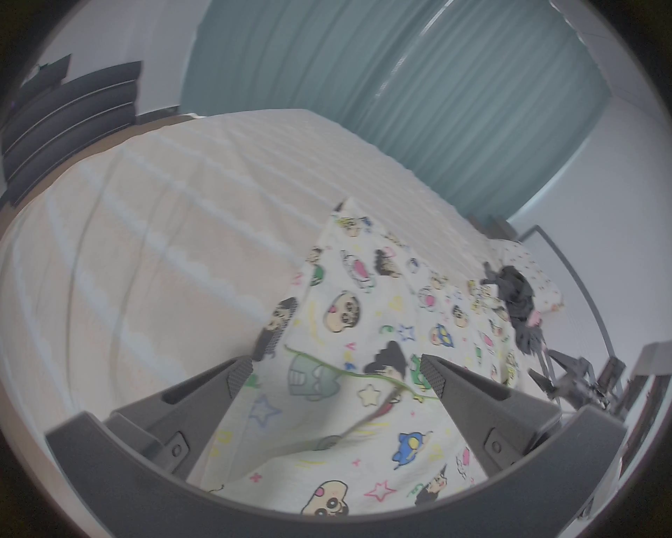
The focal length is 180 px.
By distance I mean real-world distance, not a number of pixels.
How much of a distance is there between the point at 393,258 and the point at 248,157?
1.026 ft

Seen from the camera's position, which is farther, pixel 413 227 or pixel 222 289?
pixel 413 227

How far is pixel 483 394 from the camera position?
0.141 feet

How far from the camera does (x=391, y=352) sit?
0.559 ft

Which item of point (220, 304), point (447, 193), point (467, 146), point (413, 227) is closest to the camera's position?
point (220, 304)

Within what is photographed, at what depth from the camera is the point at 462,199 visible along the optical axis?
1313 millimetres

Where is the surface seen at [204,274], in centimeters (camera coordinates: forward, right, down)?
(13.9, -11.4, 0.5)

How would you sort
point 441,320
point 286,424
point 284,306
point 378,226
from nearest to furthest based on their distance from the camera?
point 286,424
point 284,306
point 441,320
point 378,226

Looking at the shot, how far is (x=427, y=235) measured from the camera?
0.458 meters

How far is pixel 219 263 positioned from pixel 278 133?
1.464 ft

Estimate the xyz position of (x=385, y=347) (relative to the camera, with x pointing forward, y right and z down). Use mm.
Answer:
(173, 52, 80)

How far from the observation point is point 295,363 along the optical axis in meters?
0.136

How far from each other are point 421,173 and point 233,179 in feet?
4.680

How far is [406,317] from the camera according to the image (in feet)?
0.717

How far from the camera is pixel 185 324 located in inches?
4.33

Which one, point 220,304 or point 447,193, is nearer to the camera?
point 220,304

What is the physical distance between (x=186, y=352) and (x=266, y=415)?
0.238 feet

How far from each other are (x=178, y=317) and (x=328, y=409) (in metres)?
0.138

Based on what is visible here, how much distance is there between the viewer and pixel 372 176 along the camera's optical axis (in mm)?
528

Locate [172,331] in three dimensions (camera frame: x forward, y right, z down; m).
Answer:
(0.102, -0.120, 0.046)

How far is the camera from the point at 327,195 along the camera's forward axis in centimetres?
31.8

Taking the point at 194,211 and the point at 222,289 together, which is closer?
the point at 222,289

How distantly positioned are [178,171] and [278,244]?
19.0 centimetres
